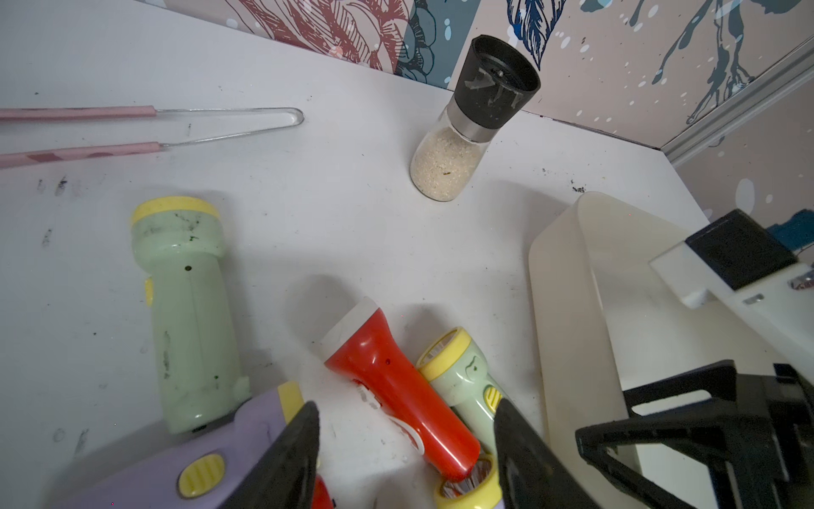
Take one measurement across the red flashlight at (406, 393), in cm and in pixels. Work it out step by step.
True size ≈ 11.5 cm
Edge pixels: (339, 321), (473, 465)
Size in pixels = sqrt((473 - 339)^2 + (465 - 321)^2) = 197 px
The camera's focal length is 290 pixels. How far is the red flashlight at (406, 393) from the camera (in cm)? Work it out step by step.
Depth = focal length * true size / size in pixels = 290 * 11.5 / 197 = 16.9 cm
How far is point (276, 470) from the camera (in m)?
0.066
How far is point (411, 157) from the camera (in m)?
0.323
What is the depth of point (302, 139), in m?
0.279
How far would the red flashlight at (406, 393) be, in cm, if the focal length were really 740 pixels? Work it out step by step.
Depth = focal length * true size / size in pixels = 740 * 11.5 / 197 = 43.2 cm
